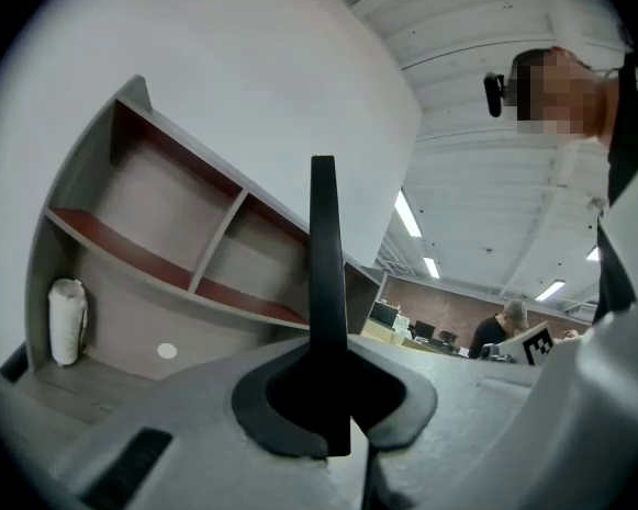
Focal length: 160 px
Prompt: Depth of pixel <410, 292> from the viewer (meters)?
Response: About 5.45 m.

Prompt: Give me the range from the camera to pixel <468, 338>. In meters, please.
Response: About 3.54 m.

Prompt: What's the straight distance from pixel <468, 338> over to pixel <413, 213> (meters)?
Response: About 4.69 m.

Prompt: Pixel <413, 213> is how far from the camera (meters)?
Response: About 1.96 m.

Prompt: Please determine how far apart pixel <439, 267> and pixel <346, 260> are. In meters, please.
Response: About 4.79 m.

